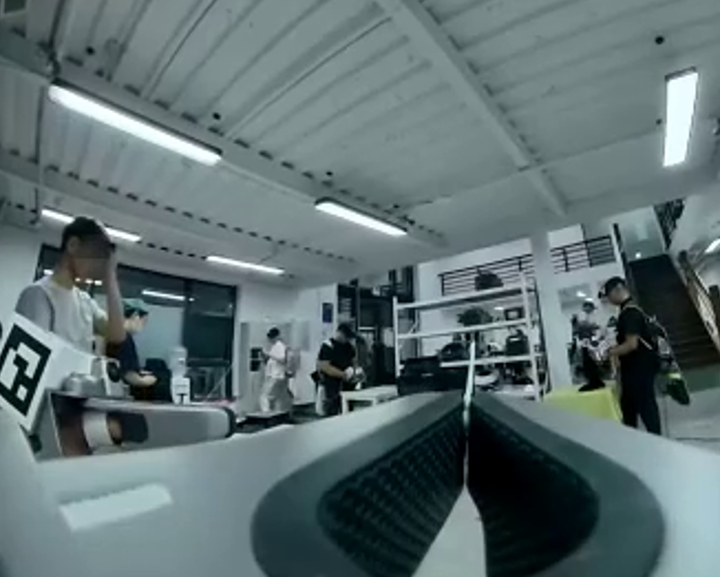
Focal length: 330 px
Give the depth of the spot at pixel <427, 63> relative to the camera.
1.86 meters
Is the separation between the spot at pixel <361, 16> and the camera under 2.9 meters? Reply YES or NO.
YES
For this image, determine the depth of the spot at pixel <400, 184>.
3.48 meters
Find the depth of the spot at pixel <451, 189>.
3.53 meters
